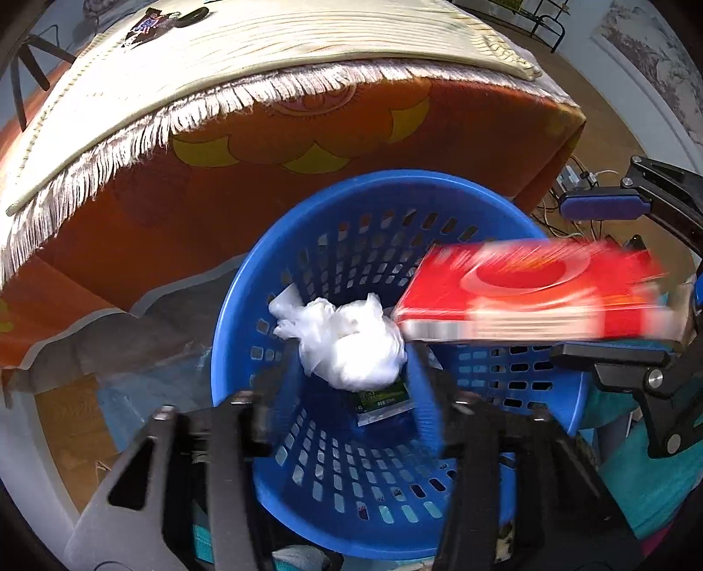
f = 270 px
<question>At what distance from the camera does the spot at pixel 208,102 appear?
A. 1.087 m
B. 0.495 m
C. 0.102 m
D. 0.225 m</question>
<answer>C</answer>
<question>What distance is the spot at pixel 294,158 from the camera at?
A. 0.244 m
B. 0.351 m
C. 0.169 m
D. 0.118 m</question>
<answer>C</answer>
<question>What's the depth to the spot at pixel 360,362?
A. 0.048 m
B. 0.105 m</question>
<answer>B</answer>
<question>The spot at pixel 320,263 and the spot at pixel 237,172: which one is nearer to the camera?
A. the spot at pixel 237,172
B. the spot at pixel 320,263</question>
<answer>A</answer>
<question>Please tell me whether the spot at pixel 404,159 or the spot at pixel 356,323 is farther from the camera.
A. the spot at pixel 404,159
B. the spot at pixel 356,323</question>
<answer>A</answer>
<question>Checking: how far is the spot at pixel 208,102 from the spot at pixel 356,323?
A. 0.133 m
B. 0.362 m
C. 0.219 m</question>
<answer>A</answer>
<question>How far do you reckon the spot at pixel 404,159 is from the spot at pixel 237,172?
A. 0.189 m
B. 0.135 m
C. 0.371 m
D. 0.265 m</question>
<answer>B</answer>
